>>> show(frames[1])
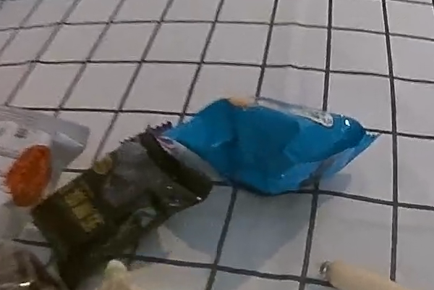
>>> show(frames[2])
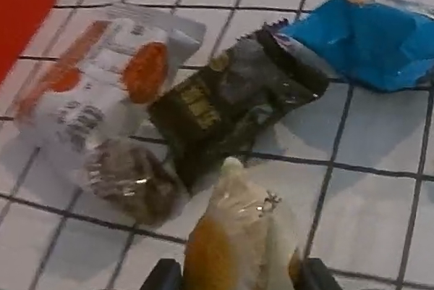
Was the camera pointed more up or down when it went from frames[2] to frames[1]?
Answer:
up
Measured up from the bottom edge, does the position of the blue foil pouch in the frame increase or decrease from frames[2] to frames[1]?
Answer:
decrease
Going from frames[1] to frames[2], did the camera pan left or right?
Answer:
left
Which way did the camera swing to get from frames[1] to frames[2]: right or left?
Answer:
left
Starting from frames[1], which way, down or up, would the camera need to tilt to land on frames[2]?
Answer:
down
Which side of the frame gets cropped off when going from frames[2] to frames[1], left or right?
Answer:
left
